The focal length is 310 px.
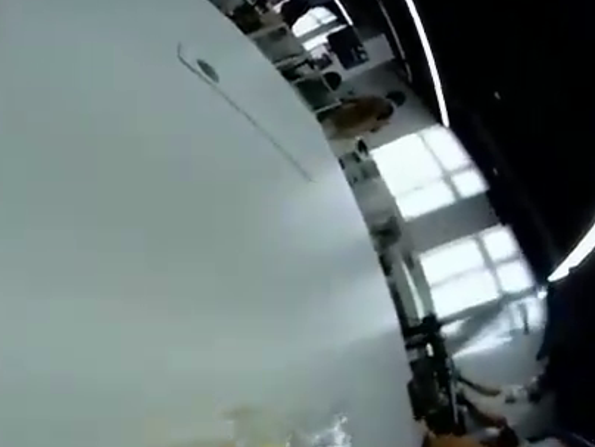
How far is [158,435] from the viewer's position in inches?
3.45

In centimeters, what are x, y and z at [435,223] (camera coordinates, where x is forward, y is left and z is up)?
(463.3, -217.3, 10.7)

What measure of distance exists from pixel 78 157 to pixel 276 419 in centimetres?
17.8

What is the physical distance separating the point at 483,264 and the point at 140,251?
494.2 centimetres

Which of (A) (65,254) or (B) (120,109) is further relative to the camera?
(B) (120,109)

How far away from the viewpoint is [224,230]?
20.2 centimetres

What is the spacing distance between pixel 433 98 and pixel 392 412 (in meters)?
5.854

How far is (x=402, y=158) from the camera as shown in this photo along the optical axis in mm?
5202

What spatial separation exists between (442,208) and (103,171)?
5147 mm

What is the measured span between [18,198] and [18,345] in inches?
2.20

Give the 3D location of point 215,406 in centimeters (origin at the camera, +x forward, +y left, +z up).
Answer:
(12.1, 3.7, -8.3)

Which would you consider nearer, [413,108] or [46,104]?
[46,104]

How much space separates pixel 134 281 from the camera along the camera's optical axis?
0.117 metres

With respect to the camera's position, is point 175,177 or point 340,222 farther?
point 340,222

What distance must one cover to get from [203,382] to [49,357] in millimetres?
74

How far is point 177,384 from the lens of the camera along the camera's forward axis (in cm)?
11.0

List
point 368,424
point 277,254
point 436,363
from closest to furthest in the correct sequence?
point 277,254
point 368,424
point 436,363

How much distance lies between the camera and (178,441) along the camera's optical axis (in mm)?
94

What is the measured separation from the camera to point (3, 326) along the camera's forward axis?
59mm

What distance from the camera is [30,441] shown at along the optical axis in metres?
0.047

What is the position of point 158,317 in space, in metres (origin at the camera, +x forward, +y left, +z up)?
(0.120, 0.060, -0.039)

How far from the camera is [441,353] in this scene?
0.742 meters

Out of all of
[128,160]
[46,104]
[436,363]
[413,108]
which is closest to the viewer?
[46,104]
